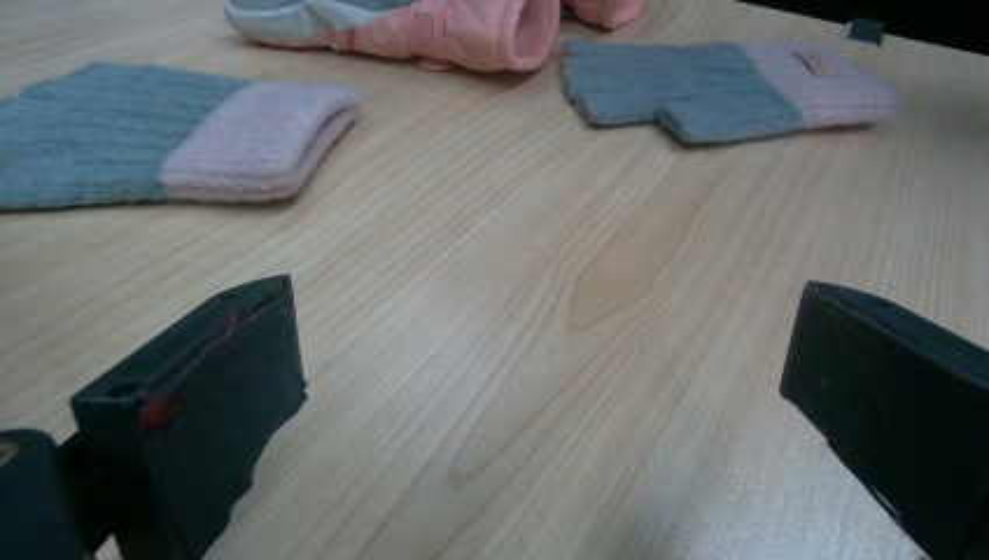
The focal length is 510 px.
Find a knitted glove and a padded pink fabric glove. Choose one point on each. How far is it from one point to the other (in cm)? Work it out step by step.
Knitted glove: pixel (728, 92), depth ≈ 25.6 cm
Padded pink fabric glove: pixel (488, 36), depth ≈ 24.9 cm
Offset across the image ≈ 12.5 cm
Depth offset = 25.6 − 24.9 = 0.7 cm
Distance = √(offset across the image² + depth offset²) = √(12.5² + 0.7²) = 12.5 cm
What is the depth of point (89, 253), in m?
0.17
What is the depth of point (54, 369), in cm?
14.0
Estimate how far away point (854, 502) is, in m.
0.12
